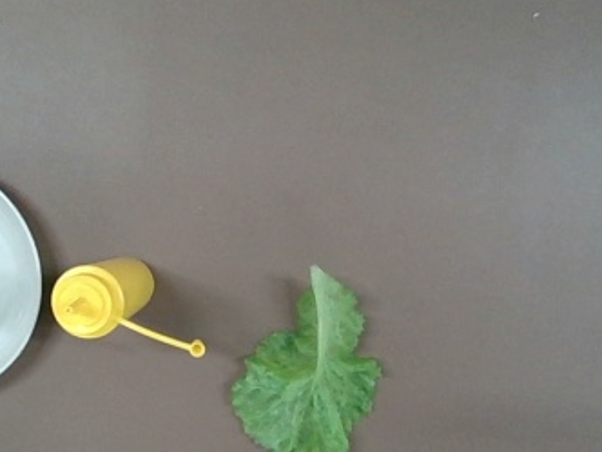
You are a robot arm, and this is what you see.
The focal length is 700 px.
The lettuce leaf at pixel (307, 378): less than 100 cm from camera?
Yep.

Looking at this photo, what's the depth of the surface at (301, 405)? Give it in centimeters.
About 57.1 cm from the camera.

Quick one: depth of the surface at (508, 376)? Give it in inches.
Roughly 23.6 in.

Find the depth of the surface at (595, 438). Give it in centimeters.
60.3 cm from the camera.

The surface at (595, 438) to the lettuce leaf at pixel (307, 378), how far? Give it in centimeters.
I get 25.7 cm.

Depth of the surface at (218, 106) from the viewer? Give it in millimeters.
The surface at (218, 106) sits about 582 mm away.

